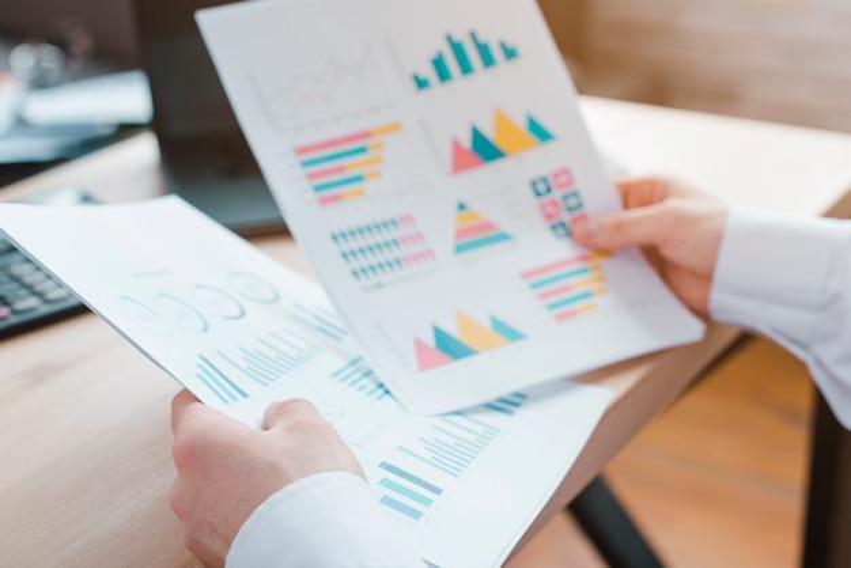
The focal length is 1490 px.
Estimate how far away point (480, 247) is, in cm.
101.4
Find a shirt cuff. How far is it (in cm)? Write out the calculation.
Pixel: (774, 273)
Endpoints: (751, 328), (798, 216)
Span in the image = √((798 - 751)² + (328 - 216)²) = 121 px
Real span ≈ 8.5 cm
Depth = focal length × real span / span in the image = 1490 × 8.5 / 121 = 104.7 cm
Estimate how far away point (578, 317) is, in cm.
100.0
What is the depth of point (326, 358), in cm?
94.6
